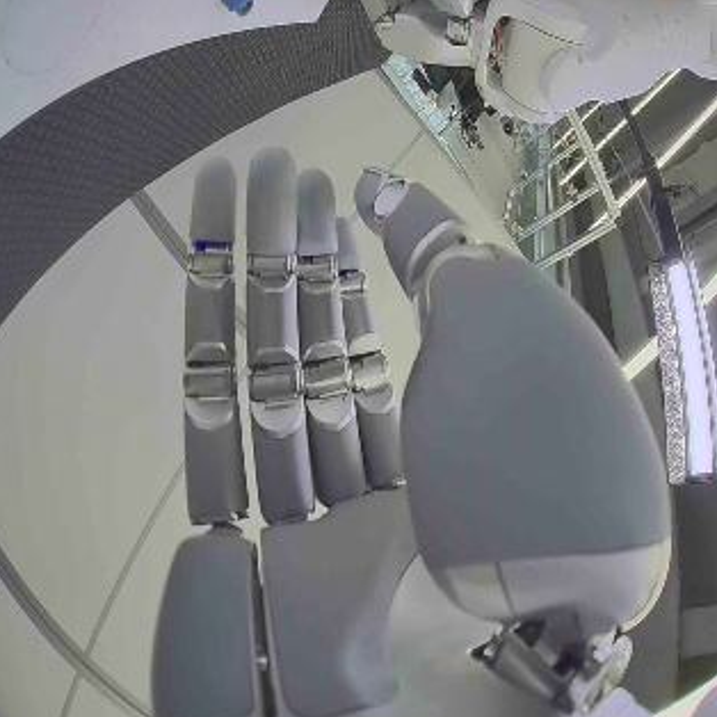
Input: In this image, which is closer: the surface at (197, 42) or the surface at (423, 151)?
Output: The surface at (197, 42).
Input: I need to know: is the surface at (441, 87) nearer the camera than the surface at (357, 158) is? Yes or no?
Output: No.
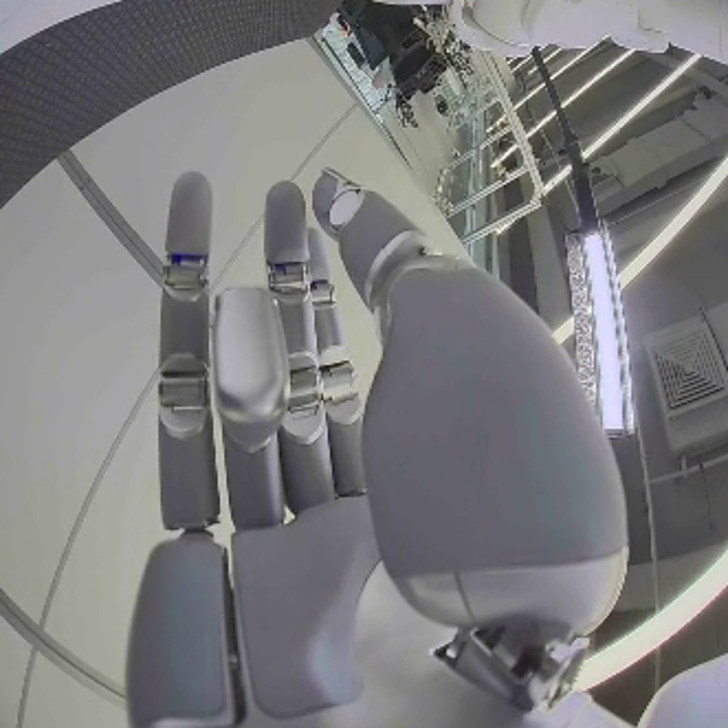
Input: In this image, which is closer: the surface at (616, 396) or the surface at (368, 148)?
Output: The surface at (616, 396).
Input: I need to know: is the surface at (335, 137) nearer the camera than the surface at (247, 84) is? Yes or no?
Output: No.
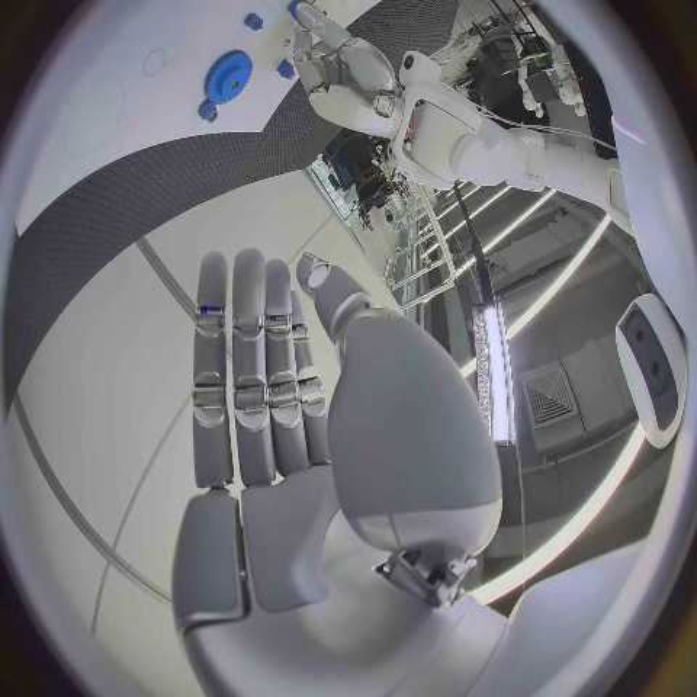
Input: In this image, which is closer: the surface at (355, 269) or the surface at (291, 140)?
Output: The surface at (291, 140).
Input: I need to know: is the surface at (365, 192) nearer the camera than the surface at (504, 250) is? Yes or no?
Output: Yes.
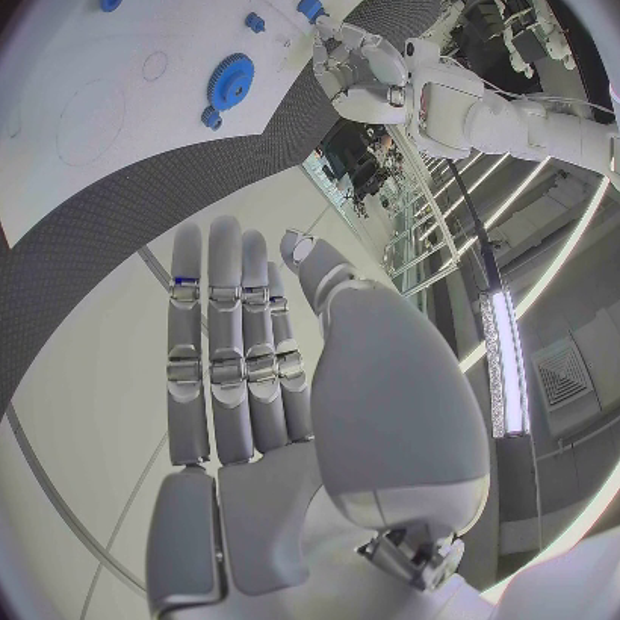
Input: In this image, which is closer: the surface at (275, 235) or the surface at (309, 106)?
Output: The surface at (309, 106).
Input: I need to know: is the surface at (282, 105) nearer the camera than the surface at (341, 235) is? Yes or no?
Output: Yes.
